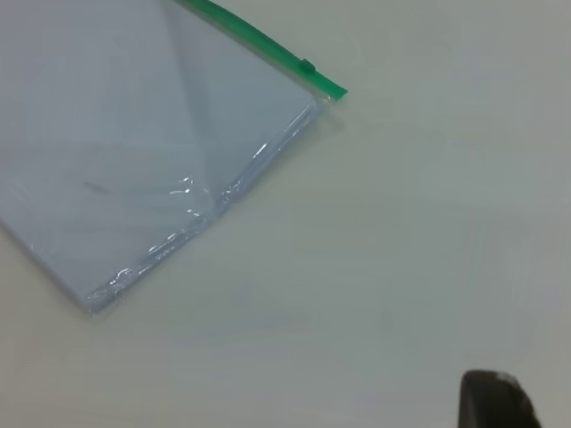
How much distance separates the camera from the surface at (559, 344)? Round it. Say it as you would aloud.
Twenty inches

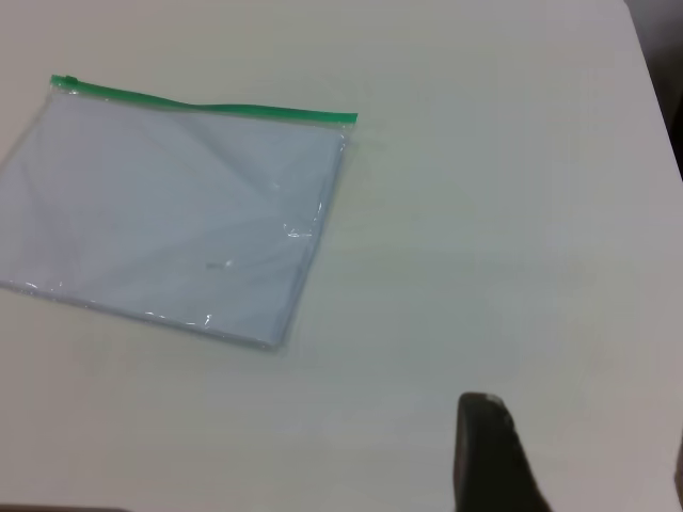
How much distance separates the camera from the surface at (229, 412)? Round it. Say it as you would aloud.
Nineteen inches

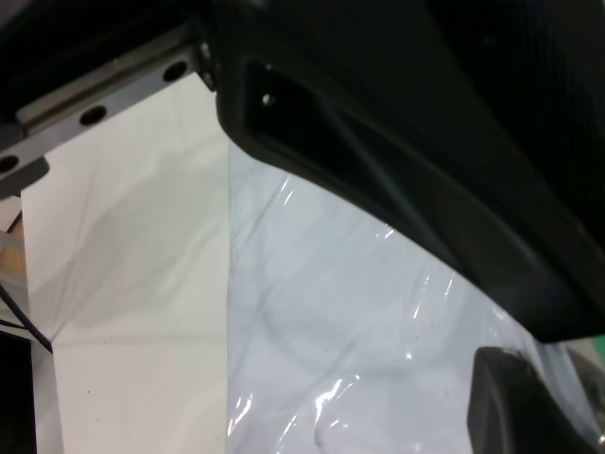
How much distance separates the camera from the surface at (157, 286)? Round it. Say it as you would aloud.
Fourteen inches

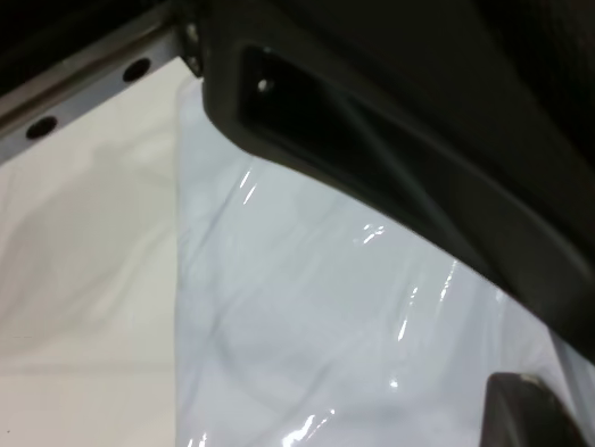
How much distance separates the camera from the surface at (63, 320)? Round it. Say it as you would aloud.
Fifteen inches

